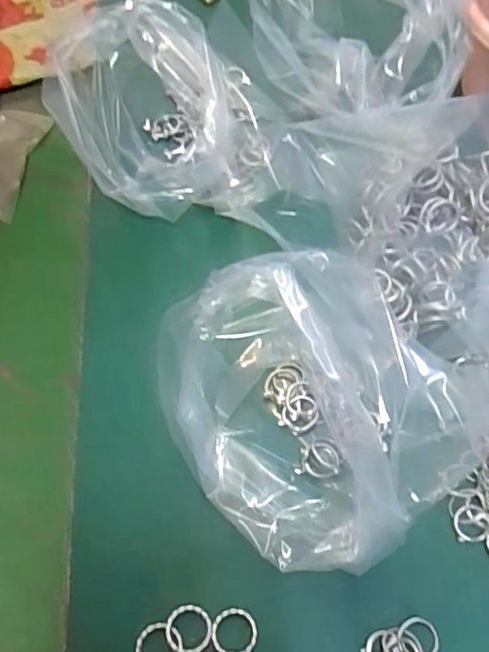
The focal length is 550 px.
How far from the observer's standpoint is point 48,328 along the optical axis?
1.25 m

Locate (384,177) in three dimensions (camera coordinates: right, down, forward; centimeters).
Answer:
(9.8, -10.1, 39.1)

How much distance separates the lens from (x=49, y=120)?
1524 millimetres

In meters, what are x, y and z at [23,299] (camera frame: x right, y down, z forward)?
(-0.500, -0.053, 1.296)

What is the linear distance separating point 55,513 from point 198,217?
2.625 ft

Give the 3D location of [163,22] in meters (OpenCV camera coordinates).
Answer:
(-0.055, -0.208, 0.416)

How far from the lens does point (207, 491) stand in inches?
11.92

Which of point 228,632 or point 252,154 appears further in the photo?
point 252,154

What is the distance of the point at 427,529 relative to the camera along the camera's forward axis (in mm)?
294

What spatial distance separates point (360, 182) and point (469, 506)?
236 millimetres

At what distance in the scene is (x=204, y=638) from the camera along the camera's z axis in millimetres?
268

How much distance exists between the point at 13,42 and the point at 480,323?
1.75 meters

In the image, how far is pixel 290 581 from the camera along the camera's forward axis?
0.29 metres

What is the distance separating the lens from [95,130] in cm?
46.6

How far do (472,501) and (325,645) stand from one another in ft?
0.38

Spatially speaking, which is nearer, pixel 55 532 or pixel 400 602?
pixel 400 602

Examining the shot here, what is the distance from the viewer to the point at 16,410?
1154 mm

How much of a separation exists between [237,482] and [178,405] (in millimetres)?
57

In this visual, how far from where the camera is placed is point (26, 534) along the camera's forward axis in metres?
1.00

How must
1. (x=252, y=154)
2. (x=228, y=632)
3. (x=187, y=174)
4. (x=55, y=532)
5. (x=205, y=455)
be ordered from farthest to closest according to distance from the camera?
(x=55, y=532), (x=252, y=154), (x=187, y=174), (x=205, y=455), (x=228, y=632)

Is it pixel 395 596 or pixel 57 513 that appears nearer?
pixel 395 596

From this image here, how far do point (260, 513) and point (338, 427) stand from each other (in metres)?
0.07

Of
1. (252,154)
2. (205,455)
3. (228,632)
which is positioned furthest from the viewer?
(252,154)
